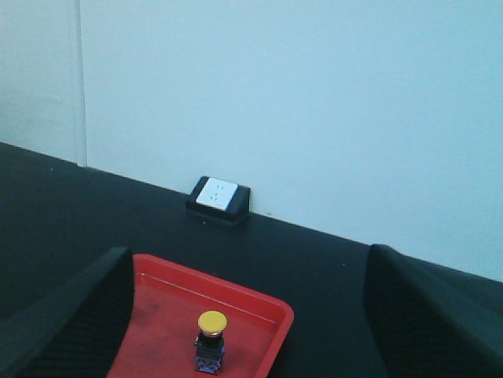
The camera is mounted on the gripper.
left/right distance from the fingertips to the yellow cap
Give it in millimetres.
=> Left: 47 mm
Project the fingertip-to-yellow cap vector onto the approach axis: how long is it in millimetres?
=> Approximately 321 mm
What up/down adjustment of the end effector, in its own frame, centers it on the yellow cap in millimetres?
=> Down: 303 mm
